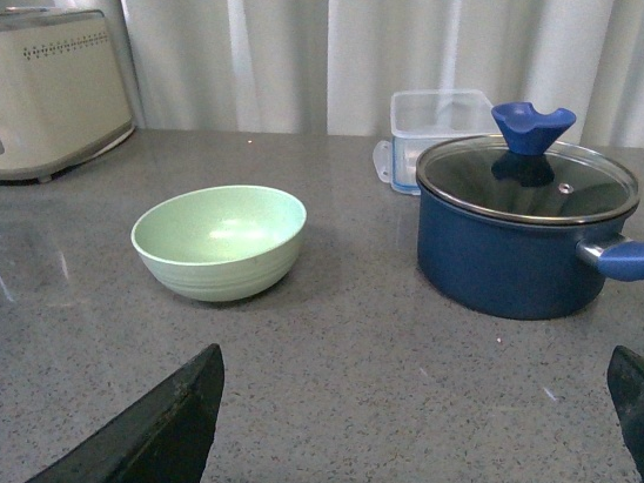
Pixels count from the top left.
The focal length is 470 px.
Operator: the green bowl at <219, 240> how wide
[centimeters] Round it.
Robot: Approx. 11 cm.
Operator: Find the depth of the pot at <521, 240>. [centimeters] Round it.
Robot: Approx. 31 cm.
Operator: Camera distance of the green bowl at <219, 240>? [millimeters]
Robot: Approx. 423 mm.
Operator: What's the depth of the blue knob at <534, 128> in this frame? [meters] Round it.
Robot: Approx. 0.33 m.
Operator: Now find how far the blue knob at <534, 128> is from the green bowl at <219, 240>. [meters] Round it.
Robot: Approx. 0.28 m.
